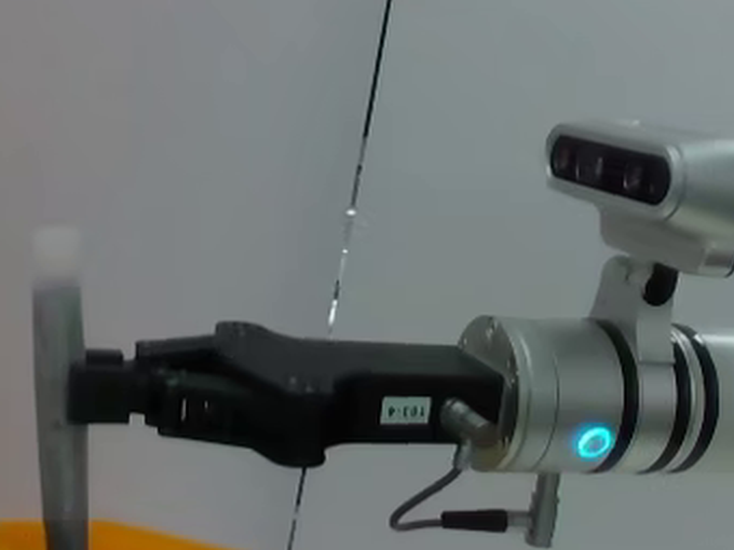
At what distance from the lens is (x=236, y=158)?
34.05 inches

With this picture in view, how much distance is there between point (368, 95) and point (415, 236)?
11.9 cm

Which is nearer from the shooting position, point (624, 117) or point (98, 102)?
point (98, 102)

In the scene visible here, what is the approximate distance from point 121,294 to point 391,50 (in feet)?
1.066

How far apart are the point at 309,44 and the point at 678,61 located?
25.5 centimetres

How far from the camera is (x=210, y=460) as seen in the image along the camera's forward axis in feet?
2.866

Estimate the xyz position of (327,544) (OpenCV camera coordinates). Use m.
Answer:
(-0.029, 0.197, 0.953)

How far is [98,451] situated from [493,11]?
1.423ft

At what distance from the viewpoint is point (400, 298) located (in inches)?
37.76

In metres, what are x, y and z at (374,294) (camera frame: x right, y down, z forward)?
(0.006, 0.014, 0.967)

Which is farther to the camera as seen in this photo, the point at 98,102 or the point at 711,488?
the point at 711,488

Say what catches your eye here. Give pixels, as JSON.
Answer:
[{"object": "art knife", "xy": [59, 441]}]

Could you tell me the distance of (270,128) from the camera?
895 millimetres

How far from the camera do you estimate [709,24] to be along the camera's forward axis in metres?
0.903

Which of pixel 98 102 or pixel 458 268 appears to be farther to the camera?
pixel 458 268

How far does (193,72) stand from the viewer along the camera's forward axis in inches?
32.27

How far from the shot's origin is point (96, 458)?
776mm

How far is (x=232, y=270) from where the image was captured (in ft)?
2.867
